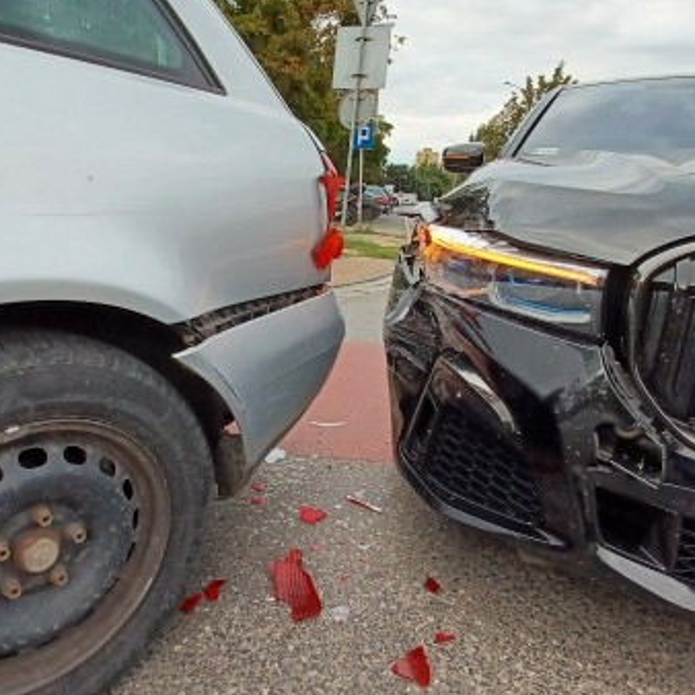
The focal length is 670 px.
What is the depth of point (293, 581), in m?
1.747
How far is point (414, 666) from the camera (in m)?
1.476
